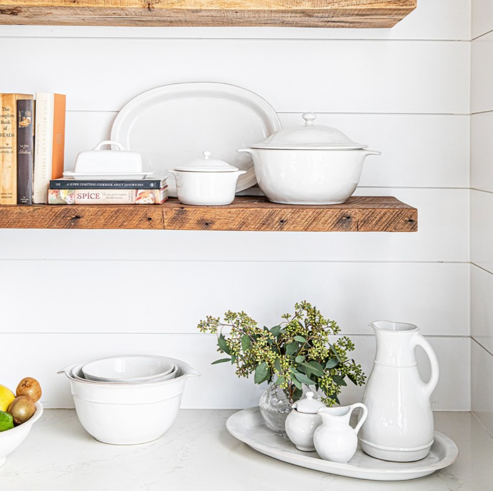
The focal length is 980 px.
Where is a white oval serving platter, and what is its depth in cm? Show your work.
Location: (354, 468)
Opposite edges: (228, 428), (453, 462)
Apparent size = sqrt((453 - 228)^2 + (462 - 428)^2) = 228 px
Real size ≈ 47.3 cm
Depth = focal length * real size / apparent size = 980 * 47.3 / 228 = 203.3 cm
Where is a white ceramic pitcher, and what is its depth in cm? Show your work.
Location: (398, 396)
Opposite edges: (397, 461), (399, 322)
Apparent size = sqrt((399 - 397)^2 + (461 - 322)^2) = 139 px
Real size ≈ 28.9 cm
Depth = focal length * real size / apparent size = 980 * 28.9 / 139 = 203.8 cm
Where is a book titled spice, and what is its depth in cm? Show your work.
Location: (108, 197)
Opposite edges: (47, 197), (167, 195)
Apparent size = sqrt((167 - 47)^2 + (197 - 195)^2) = 120 px
Real size ≈ 25.1 cm
Depth = focal length * real size / apparent size = 980 * 25.1 / 120 = 205.0 cm
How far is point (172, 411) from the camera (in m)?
2.143
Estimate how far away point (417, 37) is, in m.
2.272
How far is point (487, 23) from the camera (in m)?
2.143
